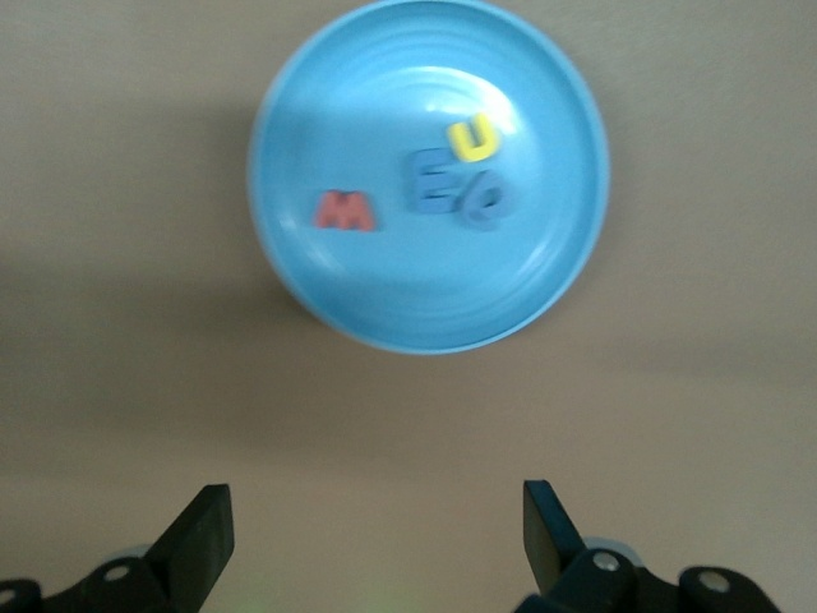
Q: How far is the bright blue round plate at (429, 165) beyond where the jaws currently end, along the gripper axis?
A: About 13.8 cm along the axis.
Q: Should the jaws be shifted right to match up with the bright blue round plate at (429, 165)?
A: Yes
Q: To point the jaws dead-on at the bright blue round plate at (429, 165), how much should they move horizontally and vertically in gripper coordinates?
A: Move 2.3 cm to the right and 12.8 cm up.
